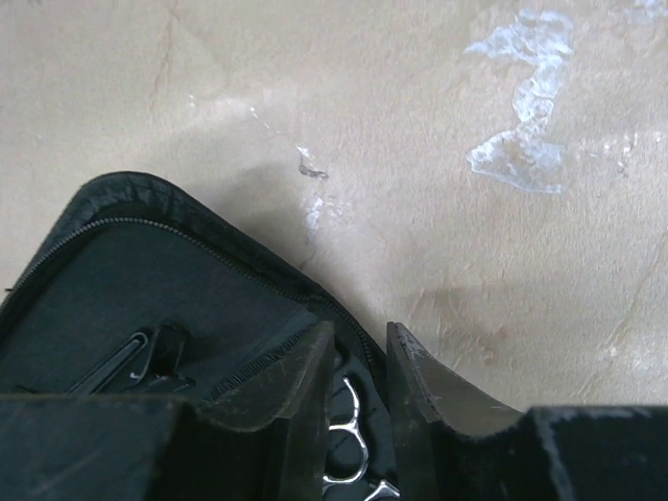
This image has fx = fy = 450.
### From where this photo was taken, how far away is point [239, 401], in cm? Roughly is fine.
8 centimeters from the camera.

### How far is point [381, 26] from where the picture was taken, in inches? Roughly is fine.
It's roughly 6 inches from the lens.

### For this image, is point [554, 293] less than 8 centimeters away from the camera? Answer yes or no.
no

